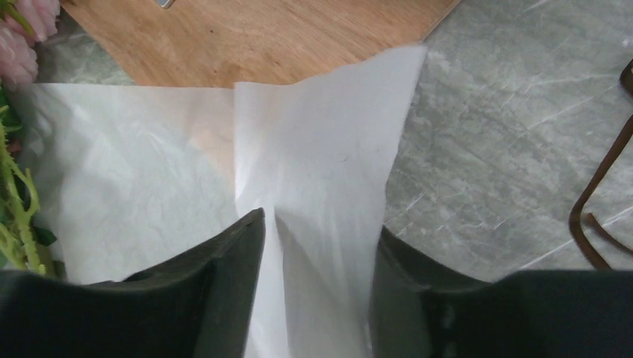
lateral correction for the mauve rose at column 19, row 63: Left by 0.244 m.
finger-to-bouquet at column 29, row 15 gap: 0.281 m.
remaining stroke from fingertips to the mauve rose at column 19, row 63: 0.158 m.
